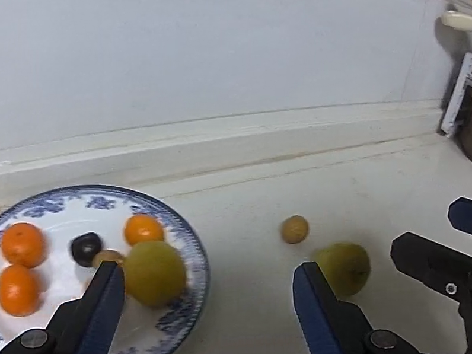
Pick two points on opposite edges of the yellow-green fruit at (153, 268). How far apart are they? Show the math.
Real size: about 4.9 cm
Endpoints: (150, 240), (159, 306)
Apparent size = sqrt((159 - 150)^2 + (306 - 240)^2) = 67 px
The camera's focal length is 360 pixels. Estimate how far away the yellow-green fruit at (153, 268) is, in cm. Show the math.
Depth = focal length * real size / apparent size = 360 * 4.9 / 67 = 26.3 cm
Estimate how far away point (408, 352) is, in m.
0.068
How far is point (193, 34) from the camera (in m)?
0.335
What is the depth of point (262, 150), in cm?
43.6
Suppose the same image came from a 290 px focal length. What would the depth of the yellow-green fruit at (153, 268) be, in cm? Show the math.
Depth = focal length * real size / apparent size = 290 * 4.9 / 67 = 21.2 cm
